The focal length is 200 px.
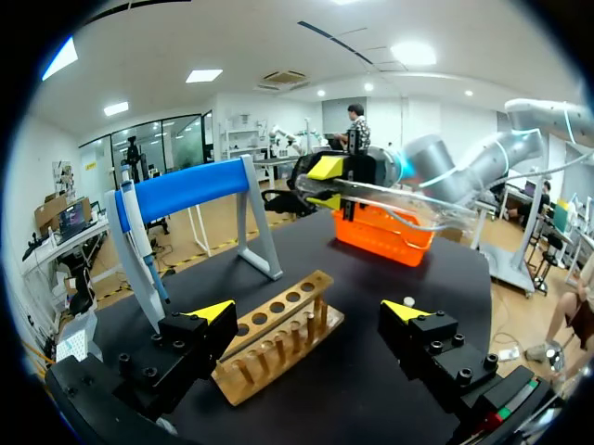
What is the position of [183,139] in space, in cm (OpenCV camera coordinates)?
(-350.6, -263.5, 432.9)

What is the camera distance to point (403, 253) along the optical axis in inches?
18.18

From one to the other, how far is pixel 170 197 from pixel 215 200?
12.952 feet

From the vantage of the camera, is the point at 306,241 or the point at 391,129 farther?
the point at 391,129

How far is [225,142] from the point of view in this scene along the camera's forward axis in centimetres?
406.8

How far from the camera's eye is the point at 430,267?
17.82 inches

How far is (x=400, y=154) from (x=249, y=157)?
1.052ft

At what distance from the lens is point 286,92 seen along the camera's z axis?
4.078m

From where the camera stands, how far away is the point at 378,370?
23.2cm

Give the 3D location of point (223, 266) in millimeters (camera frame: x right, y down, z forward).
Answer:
(-221, 91, 484)

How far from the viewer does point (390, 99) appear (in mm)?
4119

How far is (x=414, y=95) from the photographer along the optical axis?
139.43 inches

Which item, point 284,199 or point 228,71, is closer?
point 284,199

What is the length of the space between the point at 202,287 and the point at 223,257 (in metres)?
0.133

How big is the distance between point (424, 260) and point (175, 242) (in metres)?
2.687

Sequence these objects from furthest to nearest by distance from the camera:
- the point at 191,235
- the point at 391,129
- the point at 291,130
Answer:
1. the point at 291,130
2. the point at 391,129
3. the point at 191,235

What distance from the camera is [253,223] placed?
2.683 m

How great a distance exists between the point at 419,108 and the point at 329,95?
259.3 cm

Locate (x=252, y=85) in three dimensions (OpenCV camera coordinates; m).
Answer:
(-1.266, -3.434, 3.547)

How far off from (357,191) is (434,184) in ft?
0.816

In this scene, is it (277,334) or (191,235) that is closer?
(277,334)

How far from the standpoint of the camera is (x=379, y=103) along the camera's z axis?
4391mm

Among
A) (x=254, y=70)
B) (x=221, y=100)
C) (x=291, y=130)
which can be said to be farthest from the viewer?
(x=291, y=130)
